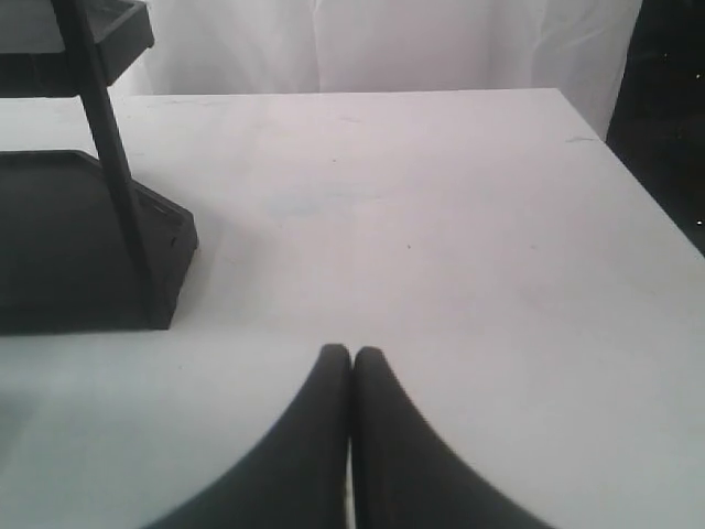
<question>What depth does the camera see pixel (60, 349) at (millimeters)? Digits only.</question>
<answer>366</answer>
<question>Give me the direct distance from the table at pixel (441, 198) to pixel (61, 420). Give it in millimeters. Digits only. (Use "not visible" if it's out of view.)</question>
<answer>343</answer>
